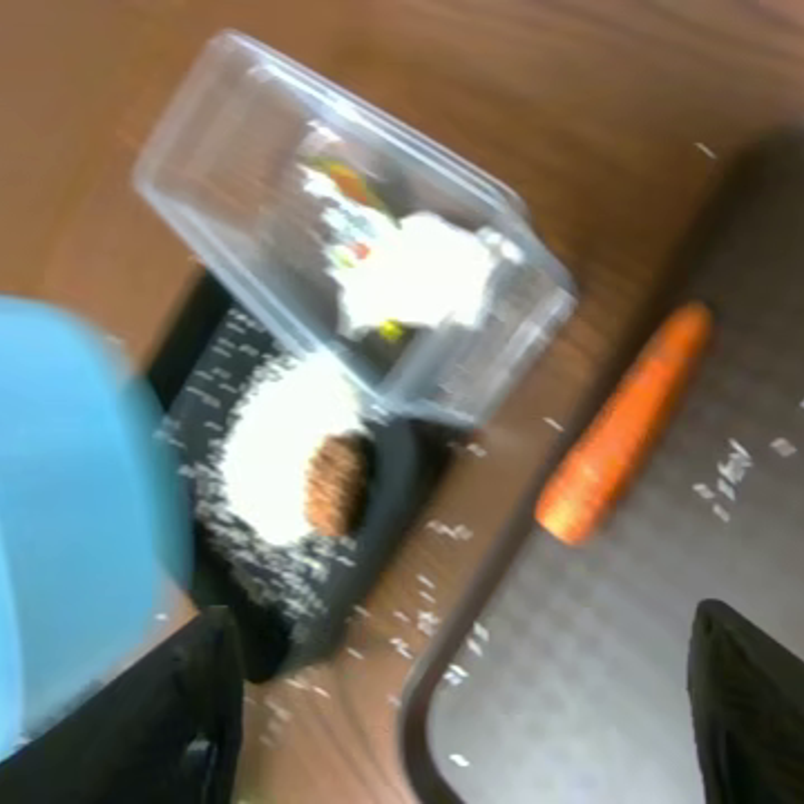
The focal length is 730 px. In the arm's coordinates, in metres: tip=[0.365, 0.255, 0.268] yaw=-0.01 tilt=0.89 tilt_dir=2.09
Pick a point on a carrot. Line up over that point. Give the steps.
Carrot: pixel (599, 465)
Spot straight below the gripper: (802, 641)
Error right in the picture ≈ -0.079 m
Error up in the picture ≈ 0.082 m
Picture right, in the arm's axes = (cos(yaw), sin(yaw)) = (cos(-0.01), sin(-0.01)) = (1.000, -0.010)
Picture up, in the arm's axes = (-sin(yaw), cos(yaw)) = (0.010, 1.000)
Move = error right × picture right + error up × picture up = -0.079 × (1.000, -0.010) + 0.082 × (0.010, 1.000) = (-0.078, 0.083) m
Target = tip + move = (0.365, 0.255) + (-0.078, 0.083) = (0.287, 0.338) m
Length of the move = √((-0.078)² + 0.083²) = 0.114 m
Lined up already (within 0.02 m)? 0.114 ≥ 0.02, so no
